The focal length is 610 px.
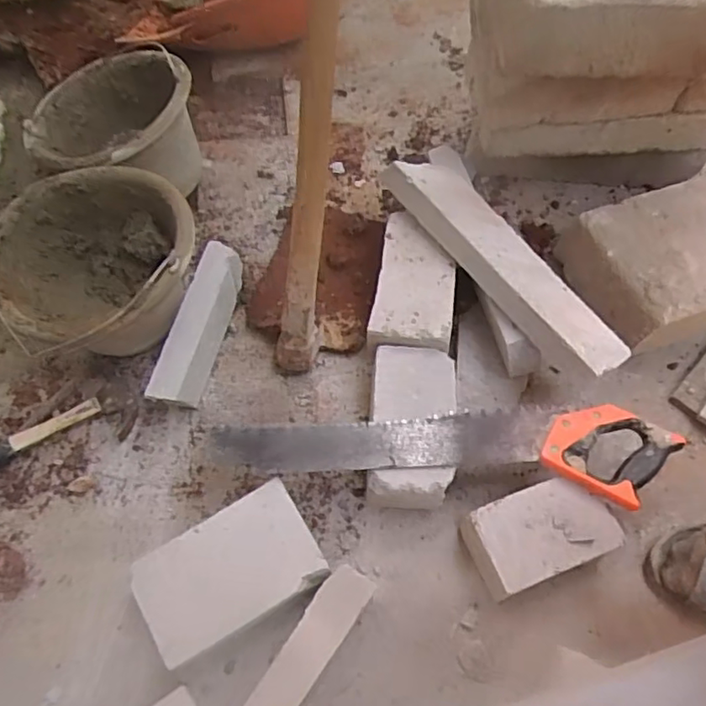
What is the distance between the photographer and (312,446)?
28.63 inches

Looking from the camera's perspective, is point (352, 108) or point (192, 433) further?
point (352, 108)

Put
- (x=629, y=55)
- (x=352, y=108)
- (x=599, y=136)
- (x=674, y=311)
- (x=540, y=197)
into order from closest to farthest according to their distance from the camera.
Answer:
(x=629, y=55)
(x=674, y=311)
(x=599, y=136)
(x=540, y=197)
(x=352, y=108)

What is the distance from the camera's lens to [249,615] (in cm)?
65.8

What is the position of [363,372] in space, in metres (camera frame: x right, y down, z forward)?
(0.015, 0.028, 0.863)

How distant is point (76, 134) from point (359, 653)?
874 millimetres

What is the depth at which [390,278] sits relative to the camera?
81.8 centimetres

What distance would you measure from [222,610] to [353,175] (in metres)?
0.699

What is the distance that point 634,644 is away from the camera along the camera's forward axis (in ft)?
2.367

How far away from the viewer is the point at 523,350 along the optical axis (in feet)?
2.577

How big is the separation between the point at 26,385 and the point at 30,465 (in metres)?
0.119

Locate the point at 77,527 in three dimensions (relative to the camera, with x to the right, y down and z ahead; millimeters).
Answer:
(-342, 217, 760)

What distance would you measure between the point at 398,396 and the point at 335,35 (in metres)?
0.753

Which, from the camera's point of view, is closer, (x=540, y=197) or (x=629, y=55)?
(x=629, y=55)

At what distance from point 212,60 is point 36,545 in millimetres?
880

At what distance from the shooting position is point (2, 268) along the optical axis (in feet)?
2.460

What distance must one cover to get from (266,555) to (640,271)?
609 millimetres

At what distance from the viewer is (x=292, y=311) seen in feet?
2.531

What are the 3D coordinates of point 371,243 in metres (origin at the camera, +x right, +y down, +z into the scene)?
(0.029, -0.169, 0.945)

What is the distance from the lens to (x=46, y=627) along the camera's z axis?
71.3cm

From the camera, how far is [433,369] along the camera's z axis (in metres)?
0.789

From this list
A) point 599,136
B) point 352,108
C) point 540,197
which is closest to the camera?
point 599,136

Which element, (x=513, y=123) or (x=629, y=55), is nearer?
(x=629, y=55)
